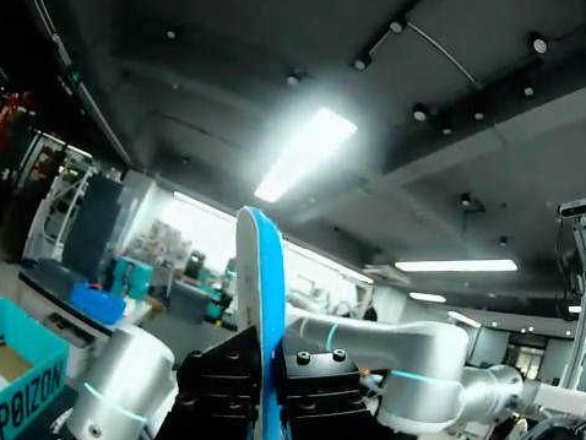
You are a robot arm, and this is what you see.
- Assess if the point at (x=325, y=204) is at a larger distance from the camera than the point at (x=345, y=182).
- Yes
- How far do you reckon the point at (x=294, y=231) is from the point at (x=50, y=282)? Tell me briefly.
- Estimated: 5.52 m.
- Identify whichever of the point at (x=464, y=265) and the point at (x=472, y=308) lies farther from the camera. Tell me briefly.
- The point at (x=472, y=308), it's more distant.
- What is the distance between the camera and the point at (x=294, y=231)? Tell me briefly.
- About 6.30 m.
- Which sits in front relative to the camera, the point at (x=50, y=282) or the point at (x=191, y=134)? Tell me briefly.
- The point at (x=50, y=282) is closer to the camera.
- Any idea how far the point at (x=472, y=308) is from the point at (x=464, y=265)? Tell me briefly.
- My estimate is 4.84 m.
